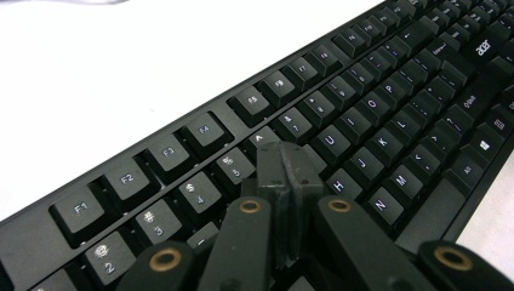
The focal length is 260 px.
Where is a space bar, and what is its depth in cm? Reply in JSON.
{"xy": [426, 228], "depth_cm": 12.0}
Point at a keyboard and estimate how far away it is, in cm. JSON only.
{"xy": [399, 83], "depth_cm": 15.7}
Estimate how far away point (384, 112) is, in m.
0.144
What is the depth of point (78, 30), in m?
0.163
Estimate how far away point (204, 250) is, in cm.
6.2
